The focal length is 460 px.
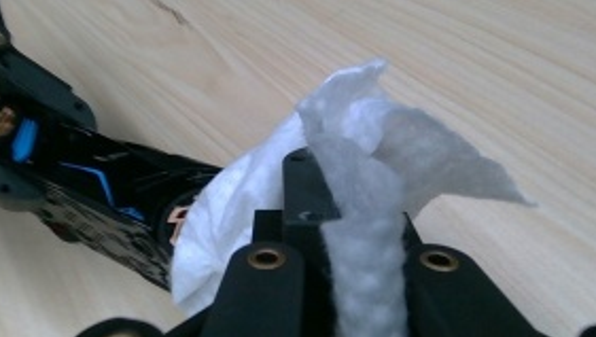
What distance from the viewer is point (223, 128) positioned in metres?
0.226

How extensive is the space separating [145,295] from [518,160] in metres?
0.161

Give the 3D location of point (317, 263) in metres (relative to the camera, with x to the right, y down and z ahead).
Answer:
(0.003, 0.016, 0.078)

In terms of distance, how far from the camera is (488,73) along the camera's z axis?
22.7cm

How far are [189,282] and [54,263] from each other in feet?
0.373

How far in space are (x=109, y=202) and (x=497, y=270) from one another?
13.6 cm

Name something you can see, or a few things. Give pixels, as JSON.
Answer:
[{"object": "white wipe", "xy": [382, 138]}]

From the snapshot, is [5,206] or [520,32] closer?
[5,206]

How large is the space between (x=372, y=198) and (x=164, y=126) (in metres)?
0.176

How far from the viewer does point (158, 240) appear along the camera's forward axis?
0.414 ft

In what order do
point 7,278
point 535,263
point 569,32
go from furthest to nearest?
1. point 569,32
2. point 7,278
3. point 535,263

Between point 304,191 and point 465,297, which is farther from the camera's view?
point 304,191

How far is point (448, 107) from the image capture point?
0.217m

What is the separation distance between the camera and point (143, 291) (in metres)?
0.179

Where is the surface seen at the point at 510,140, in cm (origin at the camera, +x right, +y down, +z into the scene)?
(9.1, -1.2, 20.2)

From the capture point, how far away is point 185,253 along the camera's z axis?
11.0 centimetres

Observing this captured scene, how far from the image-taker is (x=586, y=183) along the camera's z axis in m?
0.186

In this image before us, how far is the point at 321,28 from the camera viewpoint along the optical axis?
0.868 feet
